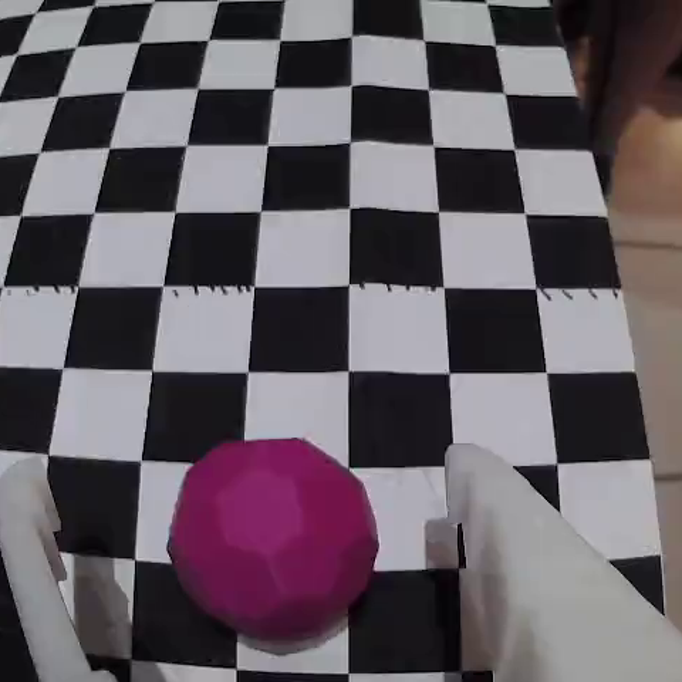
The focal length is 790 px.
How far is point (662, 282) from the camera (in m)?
1.10
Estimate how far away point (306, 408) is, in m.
0.15
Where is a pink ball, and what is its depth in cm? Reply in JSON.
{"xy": [273, 546], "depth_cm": 10.7}
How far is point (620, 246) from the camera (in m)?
1.12
